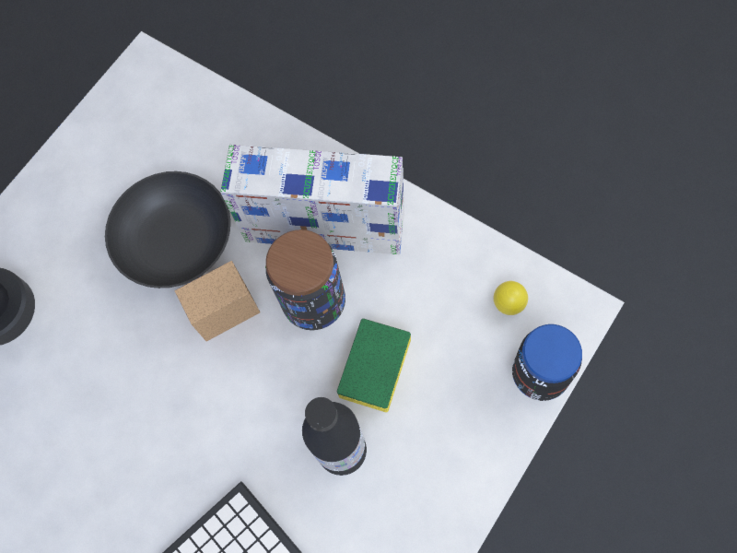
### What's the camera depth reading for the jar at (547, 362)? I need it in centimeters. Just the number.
93.8

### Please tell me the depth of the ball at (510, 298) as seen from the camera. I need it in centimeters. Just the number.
102.7

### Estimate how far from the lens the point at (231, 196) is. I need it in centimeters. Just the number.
98.6

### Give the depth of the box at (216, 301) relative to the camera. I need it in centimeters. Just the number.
100.9

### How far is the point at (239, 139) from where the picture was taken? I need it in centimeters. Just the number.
117.3

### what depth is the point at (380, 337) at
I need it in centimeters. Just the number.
103.2

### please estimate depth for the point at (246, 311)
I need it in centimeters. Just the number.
105.4

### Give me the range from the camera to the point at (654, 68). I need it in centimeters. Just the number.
189.1

